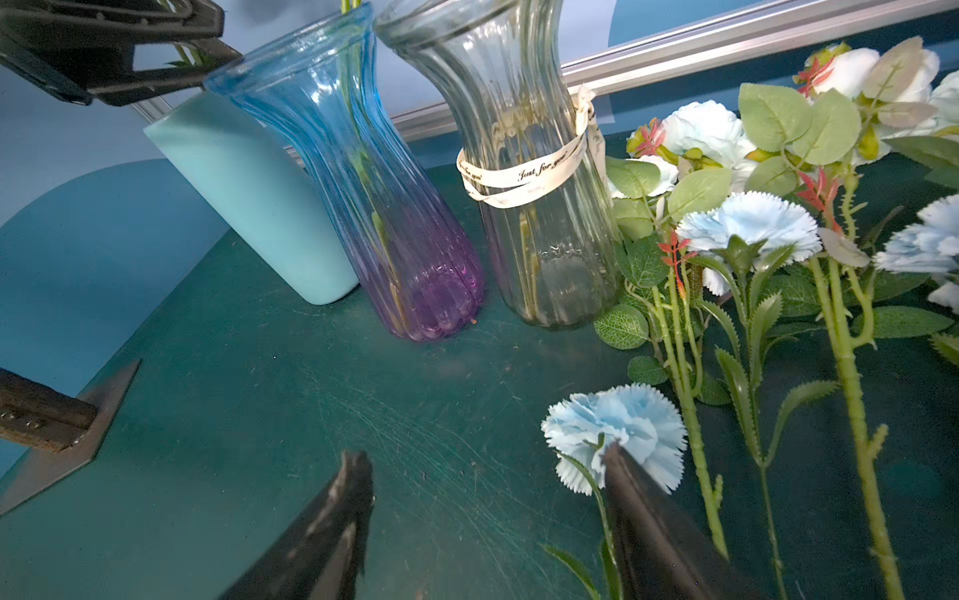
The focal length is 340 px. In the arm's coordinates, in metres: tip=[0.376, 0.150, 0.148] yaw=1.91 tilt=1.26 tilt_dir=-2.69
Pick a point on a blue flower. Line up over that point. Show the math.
Blue flower: pixel (631, 413)
Going straight down, the gripper lands at: (566, 558)
Error right in the image ≈ 0.051 m
Error up in the image ≈ 0.048 m
Image right, in the arm's axes = (cos(yaw), sin(yaw)) = (cos(1.91), sin(1.91)) = (-0.333, 0.943)
Image up, in the arm's axes = (-sin(yaw), cos(yaw)) = (-0.943, -0.333)
Move = error right × image right + error up × image up = 0.051 × (-0.333, 0.943) + 0.048 × (-0.943, -0.333) = (-0.062, 0.032) m
Target = tip + move = (0.376, 0.150) + (-0.062, 0.032) = (0.314, 0.182) m
Length of the move = √((-0.062)² + 0.032²) = 0.070 m
Lined up to begin with (within 0.02 m)? 0.070 ≥ 0.02, so no
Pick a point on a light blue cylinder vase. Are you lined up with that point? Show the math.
Light blue cylinder vase: pixel (215, 142)
Going straight down, the gripper lands at: (566, 558)
Error right in the image ≈ -0.221 m
Error up in the image ≈ 0.250 m
Image right, in the arm's axes = (cos(yaw), sin(yaw)) = (cos(1.91), sin(1.91)) = (-0.333, 0.943)
Image up, in the arm's axes = (-sin(yaw), cos(yaw)) = (-0.943, -0.333)
Move = error right × image right + error up × image up = -0.221 × (-0.333, 0.943) + 0.250 × (-0.943, -0.333) = (-0.162, -0.292) m
Target = tip + move = (0.376, 0.150) + (-0.162, -0.292) = (0.214, -0.142) m
Length of the move = √((-0.162)² + (-0.292)²) = 0.334 m
Lined up (within 0.02 m)? 0.334 ≥ 0.02, so no
